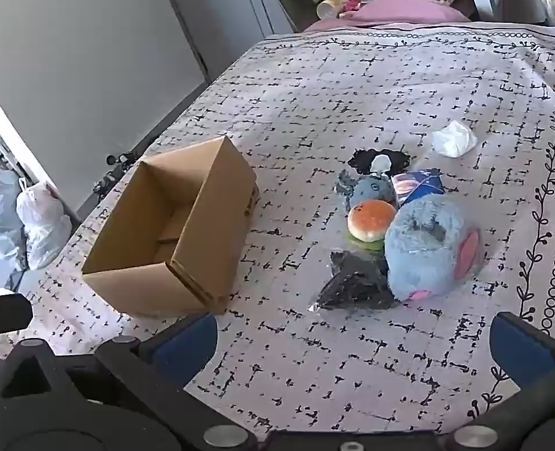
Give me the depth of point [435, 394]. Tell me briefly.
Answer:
Roughly 31 cm.
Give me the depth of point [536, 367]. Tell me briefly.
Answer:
Close to 9 cm.
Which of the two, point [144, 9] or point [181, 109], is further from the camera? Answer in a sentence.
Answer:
Point [181, 109] is deeper.
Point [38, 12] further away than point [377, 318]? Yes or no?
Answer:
yes
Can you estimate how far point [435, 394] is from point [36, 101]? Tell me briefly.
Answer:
~163 cm
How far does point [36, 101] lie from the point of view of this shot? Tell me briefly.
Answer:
139 cm or so.
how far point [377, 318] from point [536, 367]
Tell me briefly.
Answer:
Somewhere around 29 cm.
